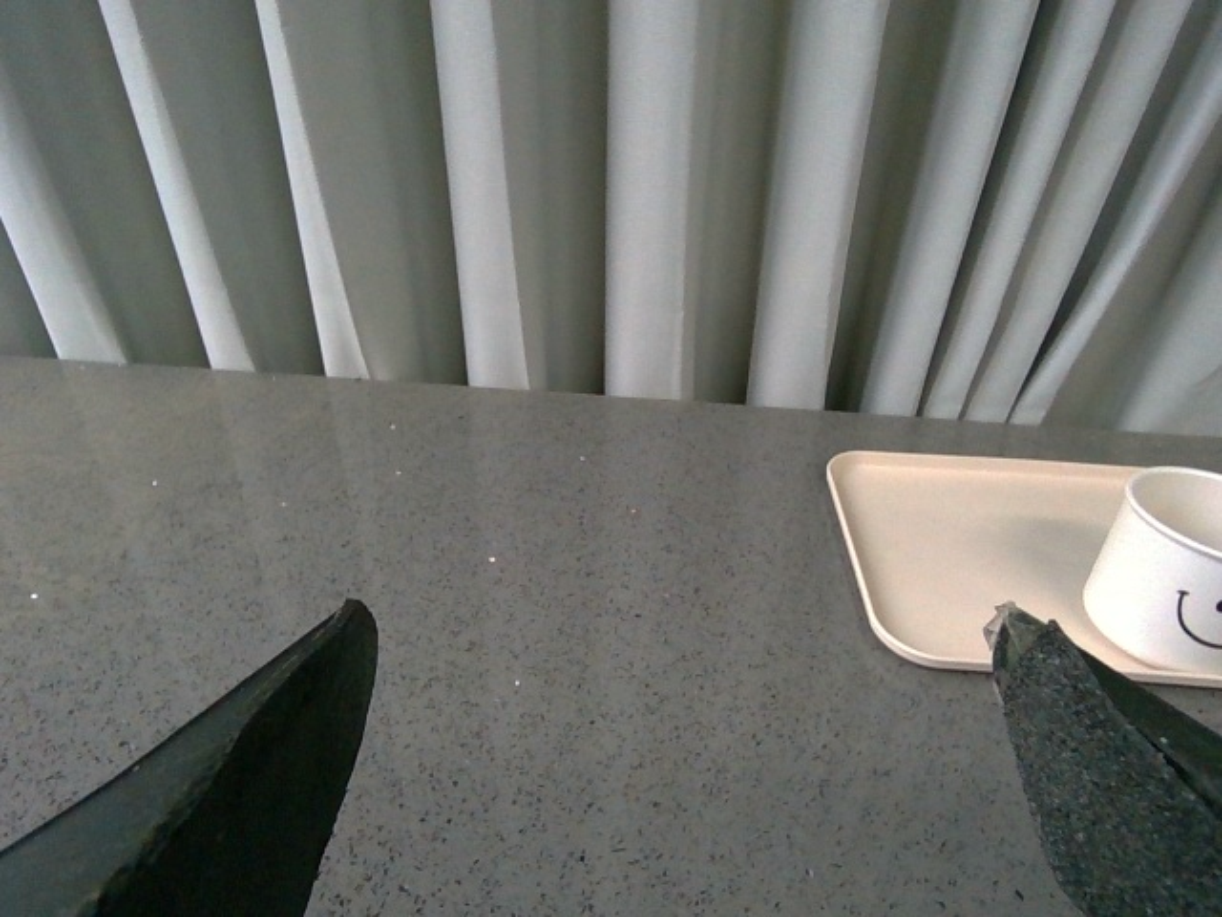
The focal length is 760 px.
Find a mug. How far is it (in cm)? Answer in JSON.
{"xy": [1165, 570], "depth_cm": 39.7}
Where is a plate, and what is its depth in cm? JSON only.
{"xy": [955, 554], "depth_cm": 50.3}
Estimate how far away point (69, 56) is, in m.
0.60
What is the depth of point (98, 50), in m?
0.60
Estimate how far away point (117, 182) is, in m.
0.67
